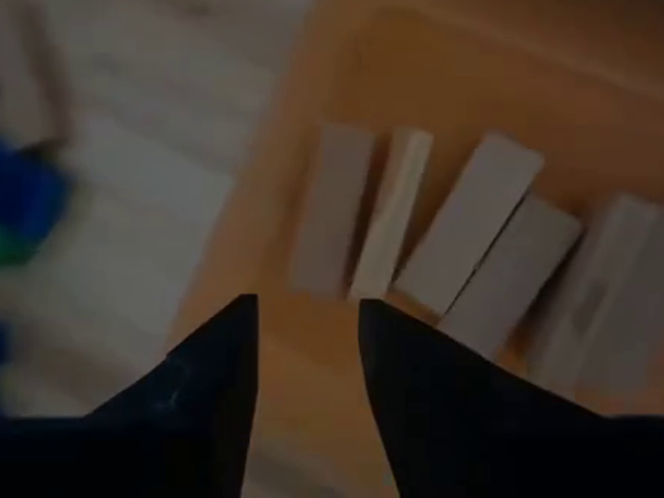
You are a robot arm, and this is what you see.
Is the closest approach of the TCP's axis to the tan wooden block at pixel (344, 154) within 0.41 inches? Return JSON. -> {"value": false}
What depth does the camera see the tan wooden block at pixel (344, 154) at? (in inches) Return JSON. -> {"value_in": 8.2}
